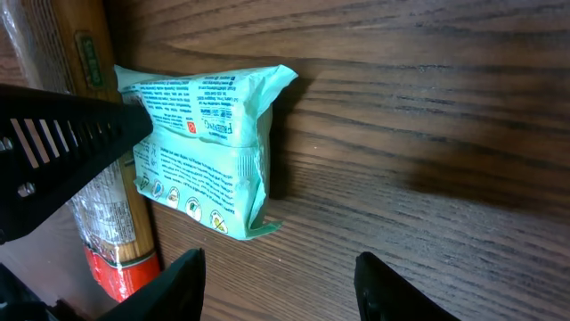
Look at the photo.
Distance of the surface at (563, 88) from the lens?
Its depth is about 0.080 metres.

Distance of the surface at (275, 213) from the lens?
Its depth is about 0.153 metres.

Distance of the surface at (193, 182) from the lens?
Its depth is about 0.149 metres.

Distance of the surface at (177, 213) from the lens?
Its depth is about 0.202 metres.

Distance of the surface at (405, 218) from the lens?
Its depth is about 0.116 metres.

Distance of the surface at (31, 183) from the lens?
Its depth is about 0.130 metres.

